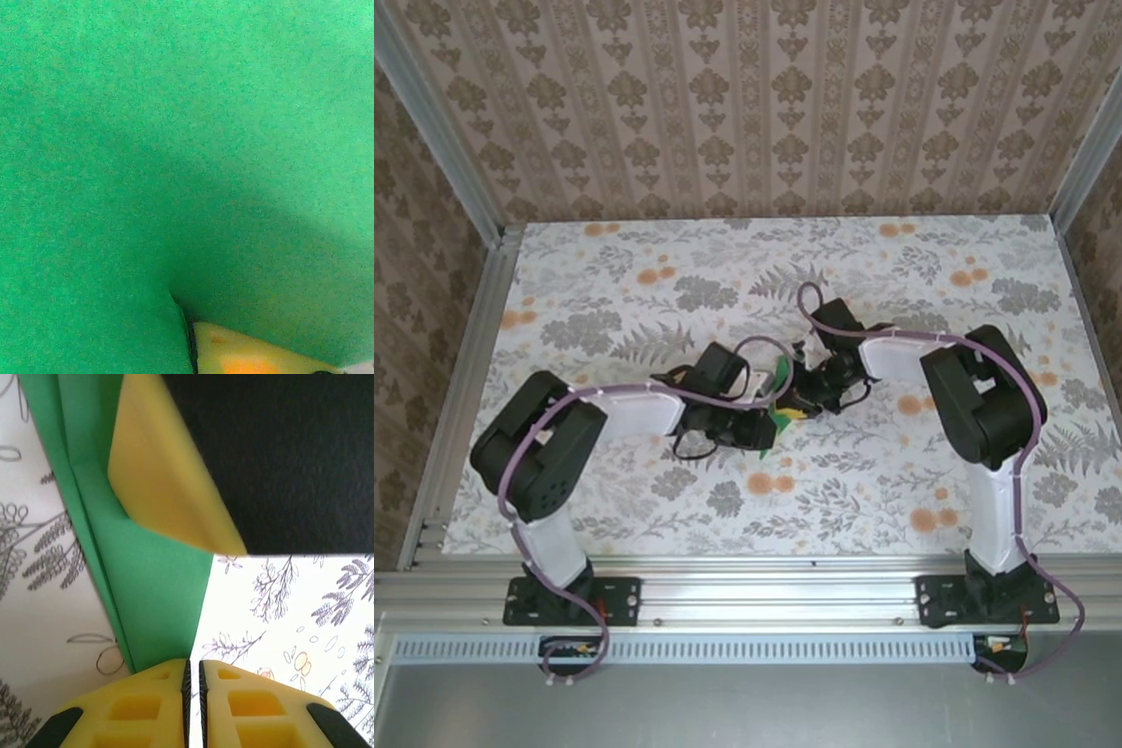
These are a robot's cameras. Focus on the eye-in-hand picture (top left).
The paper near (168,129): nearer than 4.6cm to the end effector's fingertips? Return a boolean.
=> False
